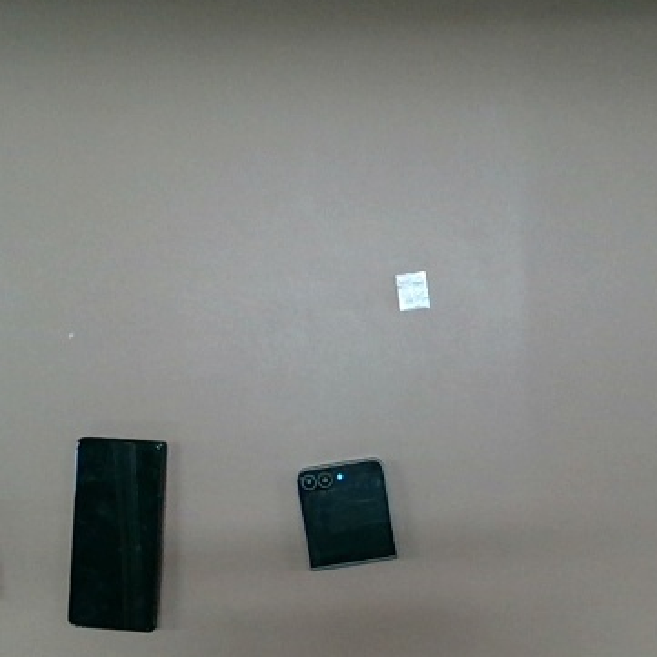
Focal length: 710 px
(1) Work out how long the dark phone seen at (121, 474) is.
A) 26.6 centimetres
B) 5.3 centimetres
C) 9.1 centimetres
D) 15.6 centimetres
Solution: D
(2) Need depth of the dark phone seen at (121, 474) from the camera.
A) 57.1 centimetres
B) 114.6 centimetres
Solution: A
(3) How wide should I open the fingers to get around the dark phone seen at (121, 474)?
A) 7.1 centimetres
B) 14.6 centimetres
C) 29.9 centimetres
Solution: A
